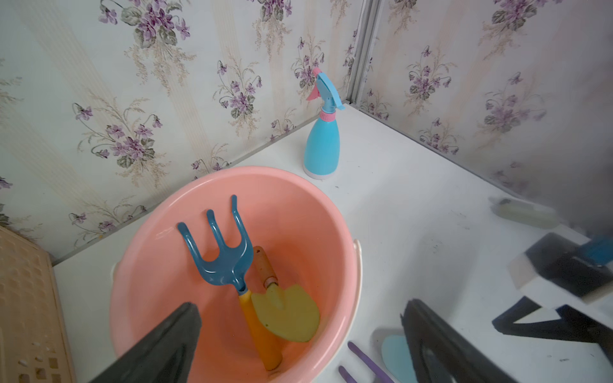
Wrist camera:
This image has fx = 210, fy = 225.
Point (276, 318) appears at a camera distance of ten inches.
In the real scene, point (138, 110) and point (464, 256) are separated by twenty-five inches, point to point.
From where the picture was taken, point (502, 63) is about twenty inches away.
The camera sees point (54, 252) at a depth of fifteen inches.
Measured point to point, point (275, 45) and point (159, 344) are twenty-two inches apart.
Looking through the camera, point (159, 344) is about three inches away.
